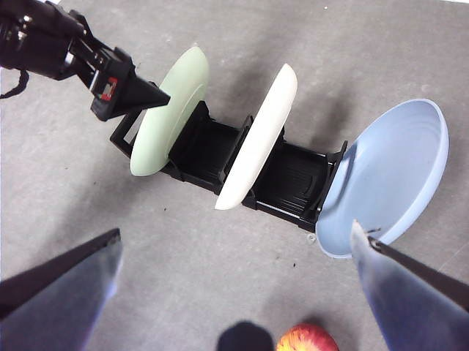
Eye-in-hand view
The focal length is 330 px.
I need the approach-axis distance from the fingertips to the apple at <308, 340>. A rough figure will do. 15 centimetres
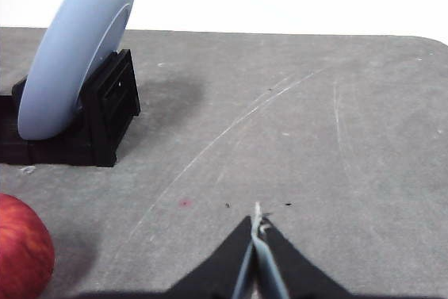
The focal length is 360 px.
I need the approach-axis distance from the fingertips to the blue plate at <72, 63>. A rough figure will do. 16 centimetres
